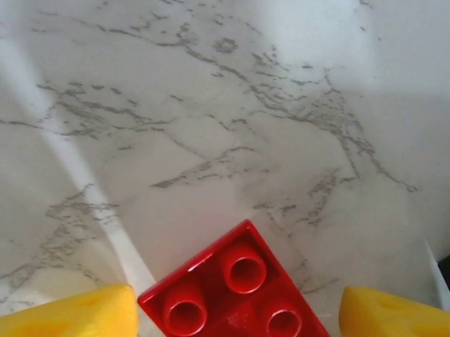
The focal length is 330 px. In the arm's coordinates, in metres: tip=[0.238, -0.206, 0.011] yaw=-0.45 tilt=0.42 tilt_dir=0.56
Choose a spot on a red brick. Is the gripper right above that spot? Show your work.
Red brick: pixel (245, 330)
Where the gripper would land: (238, 301)
Offset right in the image ~ -0.001 m
Offset up in the image ~ 0.000 m
Image right, in the arm's axes = (cos(yaw), sin(yaw)) = (cos(-0.45), sin(-0.45)) = (0.900, -0.435)
Image up, in the arm's axes = (-sin(yaw), cos(yaw)) = (0.435, 0.900)
Move = offset right * image right + offset up * image up = -0.001 * (0.900, -0.435) + 0.000 * (0.435, 0.900) = (-0.001, 0.000) m
Goal = tip + move = (0.238, -0.206) + (-0.001, 0.000) = (0.237, -0.206) m
Distance to move = sqrt((-0.001)**2 + 0.000**2) = 0.001 m
Lined up (within 0.02 m)? 0.001 < 0.02, so yes
